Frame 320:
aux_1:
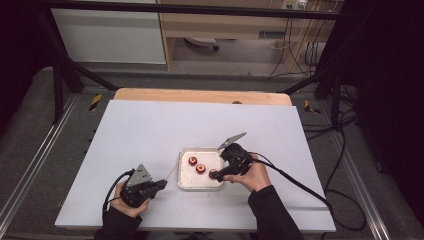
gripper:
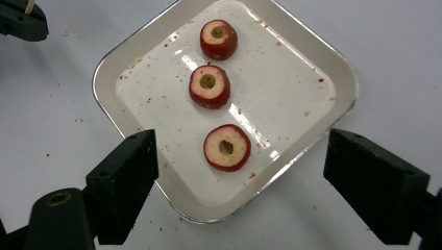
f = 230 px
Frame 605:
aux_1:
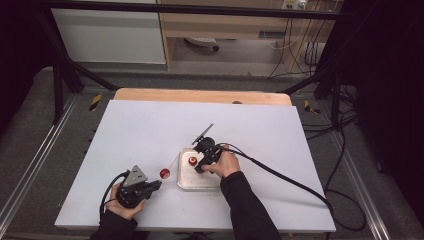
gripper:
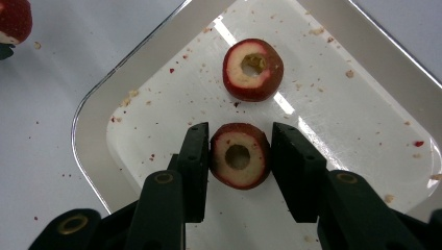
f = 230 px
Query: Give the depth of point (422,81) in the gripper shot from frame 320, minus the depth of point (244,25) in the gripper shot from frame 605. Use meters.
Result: 0.040 m
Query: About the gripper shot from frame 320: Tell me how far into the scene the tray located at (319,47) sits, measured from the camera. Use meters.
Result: approximately 0.161 m
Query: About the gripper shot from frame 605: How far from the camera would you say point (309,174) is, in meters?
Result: approximately 0.067 m
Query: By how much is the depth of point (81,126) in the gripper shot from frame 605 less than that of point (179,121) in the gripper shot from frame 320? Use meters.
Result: 0.048 m
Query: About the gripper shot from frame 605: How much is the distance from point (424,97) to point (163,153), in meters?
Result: approximately 0.124 m
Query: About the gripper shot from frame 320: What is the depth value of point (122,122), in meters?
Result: approximately 0.169 m
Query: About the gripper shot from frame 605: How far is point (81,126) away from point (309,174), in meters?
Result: approximately 0.116 m
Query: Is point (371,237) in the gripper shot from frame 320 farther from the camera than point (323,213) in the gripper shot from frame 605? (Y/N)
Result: Y
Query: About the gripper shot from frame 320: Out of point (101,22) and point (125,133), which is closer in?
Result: point (125,133)
